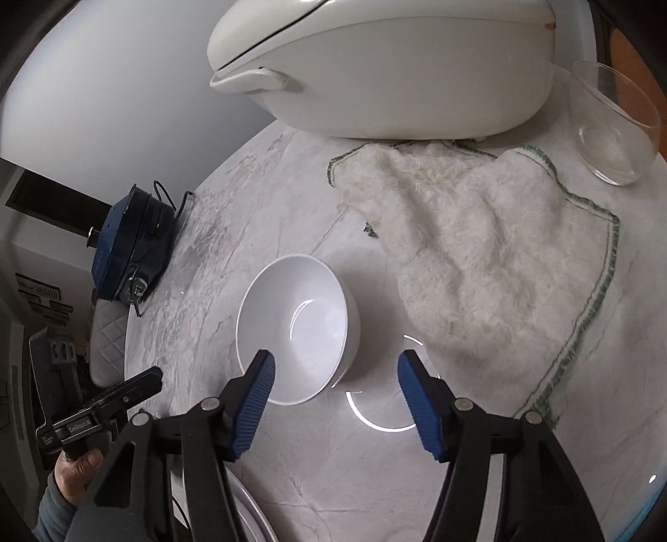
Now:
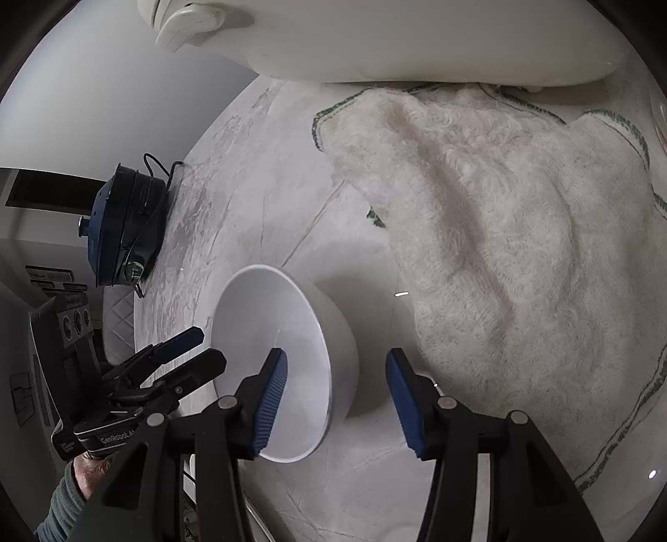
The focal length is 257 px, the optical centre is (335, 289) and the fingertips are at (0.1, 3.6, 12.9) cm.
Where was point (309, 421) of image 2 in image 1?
[316, 384]
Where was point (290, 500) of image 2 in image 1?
[291, 483]
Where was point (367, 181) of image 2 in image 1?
[365, 204]
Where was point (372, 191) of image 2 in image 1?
[369, 210]
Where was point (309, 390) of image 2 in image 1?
[320, 359]
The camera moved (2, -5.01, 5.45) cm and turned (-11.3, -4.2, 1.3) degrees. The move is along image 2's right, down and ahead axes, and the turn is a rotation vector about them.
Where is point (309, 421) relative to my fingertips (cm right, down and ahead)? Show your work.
Match in image 1: (316, 384)
Lens distortion: too large to triangulate
Depth by eye ≈ 14.1 cm
Right of the camera ≈ -1.6 cm
Down from the camera ≈ 8.1 cm
From the fingertips = (right, down, depth) − fingertips = (-1.6, 8.1, 14.1) − (0.1, 3.6, 12.9) = (-1.7, 4.5, 1.2) cm
Would the fingertips close on that exact spot? no
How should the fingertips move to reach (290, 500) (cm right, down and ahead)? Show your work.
Match in image 1: (291, 483)
Lens distortion: too large to triangulate
Depth by eye ≈ 18.1 cm
Right of the camera ≈ -4.3 cm
Down from the camera ≈ 20.2 cm
From the fingertips = (right, down, depth) − fingertips = (-4.3, 20.2, 18.1) − (0.1, 3.6, 12.9) = (-4.4, 16.6, 5.2) cm
Would the fingertips close on that exact spot? no
